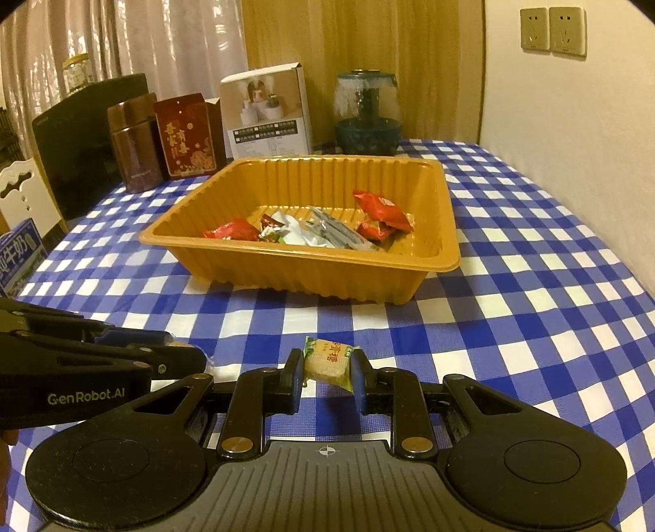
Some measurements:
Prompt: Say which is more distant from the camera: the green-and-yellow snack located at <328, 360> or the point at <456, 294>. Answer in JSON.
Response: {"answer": "point at <456, 294>"}

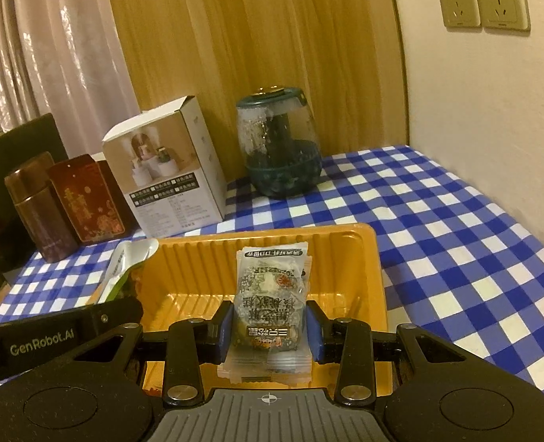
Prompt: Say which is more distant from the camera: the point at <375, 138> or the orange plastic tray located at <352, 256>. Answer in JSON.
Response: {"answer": "point at <375, 138>"}

